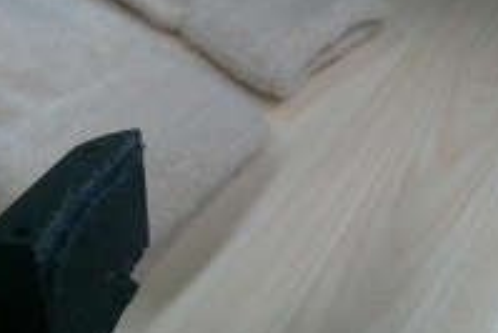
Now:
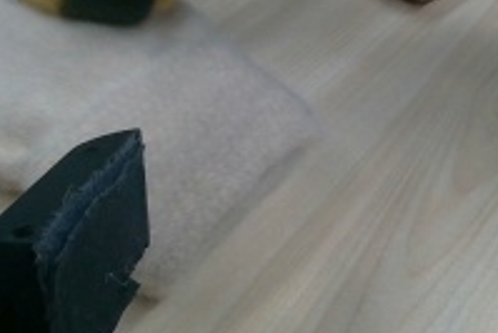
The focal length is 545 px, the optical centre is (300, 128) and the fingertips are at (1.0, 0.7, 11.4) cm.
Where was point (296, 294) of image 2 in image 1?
[273, 279]
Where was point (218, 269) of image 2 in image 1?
[189, 255]
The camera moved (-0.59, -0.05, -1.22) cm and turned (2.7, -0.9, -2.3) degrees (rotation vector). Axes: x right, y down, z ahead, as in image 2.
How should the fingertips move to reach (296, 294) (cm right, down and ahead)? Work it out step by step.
Same point in image 1: (273, 279)
Lens distortion: small
With the camera's turn undone = (273, 279) rotated by (-2.7, 0.9, 2.3) degrees = (275, 306)
Parallax in x = 275 - 296 = -21 px
Pixels from centre = 275 - 300 = -25 px
Depth = (focal length × move right - pixels from centre × move ahead) / parallax = (545 × (-0.59) - (-25) × (-1.22)) / (-21) = (-321.55 - 30.5) / (-21) = -352.05 / (-21) = 16.8 cm
Right of the camera = (x - centre x) × depth / focal length = (296 - 300) × 16.8 / 545 = -0.1 cm
Down from the camera = (y - centre y) × depth / focal length = (294 - 128) × 16.8 / 545 = 5.1 cm
From the fingertips = (right, down, depth) - fingertips = (-0.1, 5.1, 16.8) - (1.0, 0.7, 11.4) = (-1.1, 4.4, 5.4) cm
Between the fingers? no
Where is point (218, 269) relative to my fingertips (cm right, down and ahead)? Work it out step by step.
Same point in image 1: (189, 255)
Lens distortion: small
With the camera's turn undone = (189, 255) rotated by (-2.7, 0.9, 2.3) degrees = (191, 277)
Parallax in x = 191 - 218 = -27 px
Pixels from centre = 191 - 300 = -109 px
Depth = (focal length × move right - pixels from centre × move ahead) / parallax = (545 × (-0.59) - (-109) × (-1.22)) / (-27) = (-321.55 - 132.98) / (-27) = -454.53 / (-27) = 16.8 cm
Right of the camera = (x - centre x) × depth / focal length = (218 - 300) × 16.8 / 545 = -2.5 cm
Down from the camera = (y - centre y) × depth / focal length = (269 - 128) × 16.8 / 545 = 4.3 cm
From the fingertips = (right, down, depth) - fingertips = (-2.5, 4.3, 16.8) - (1.0, 0.7, 11.4) = (-3.5, 3.6, 5.4) cm
Between the fingers? no
